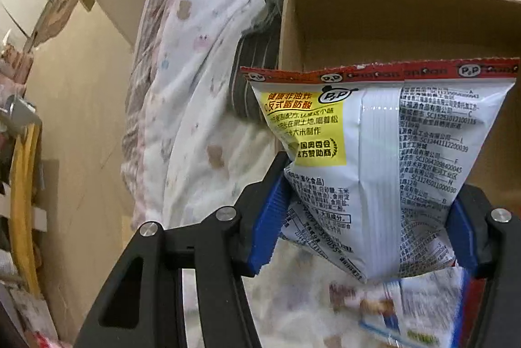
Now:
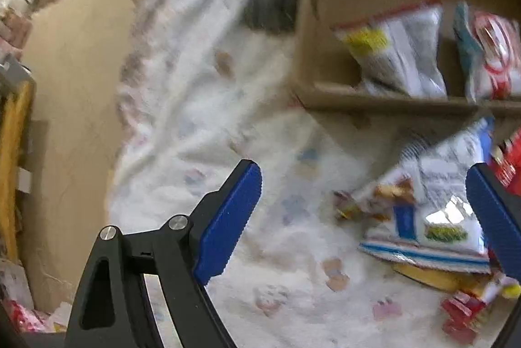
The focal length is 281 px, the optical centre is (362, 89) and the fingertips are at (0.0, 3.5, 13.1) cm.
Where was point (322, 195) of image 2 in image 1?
[321, 283]
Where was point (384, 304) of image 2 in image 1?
out of view
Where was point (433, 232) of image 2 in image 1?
[413, 336]
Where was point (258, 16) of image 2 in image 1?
[243, 104]
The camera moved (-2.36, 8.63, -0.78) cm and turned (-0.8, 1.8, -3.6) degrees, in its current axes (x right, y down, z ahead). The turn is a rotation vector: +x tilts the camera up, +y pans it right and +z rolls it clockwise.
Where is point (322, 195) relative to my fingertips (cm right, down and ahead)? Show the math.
Match in image 1: (321, 283)
Lens distortion: too large to triangulate
Depth: about 21.9 cm
Right of the camera: about -3.3 cm
Down from the camera: about 8.8 cm
From the fingertips = (right, down, depth) - fingertips = (-3.3, 8.8, 21.9) - (0.0, 3.5, 13.1) = (-3.3, 5.3, 8.8) cm
Is that point where the fingertips would close? no
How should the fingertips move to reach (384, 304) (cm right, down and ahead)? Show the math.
Match in image 1: out of view, so can't triangulate
Depth: about 17.6 cm
Right of the camera: about 1.7 cm
Down from the camera: about 17.2 cm
From the fingertips = (right, down, depth) - fingertips = (1.7, 17.2, 17.6) - (0.0, 3.5, 13.1) = (1.7, 13.7, 4.5) cm
Is that point where the fingertips would close? no
